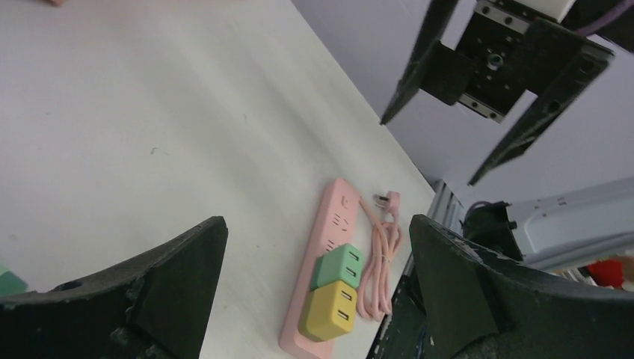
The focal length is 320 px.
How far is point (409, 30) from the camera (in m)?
0.70
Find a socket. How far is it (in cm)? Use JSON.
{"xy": [336, 221], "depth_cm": 39.0}
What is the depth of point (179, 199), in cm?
29.8
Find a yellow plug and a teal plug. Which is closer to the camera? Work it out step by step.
Yellow plug: at (327, 321), depth ≈ 26.0 cm
Teal plug: at (339, 263), depth ≈ 29.6 cm
Compare the depths: 26.0 < 29.6
Closer: yellow plug
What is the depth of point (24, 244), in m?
0.21
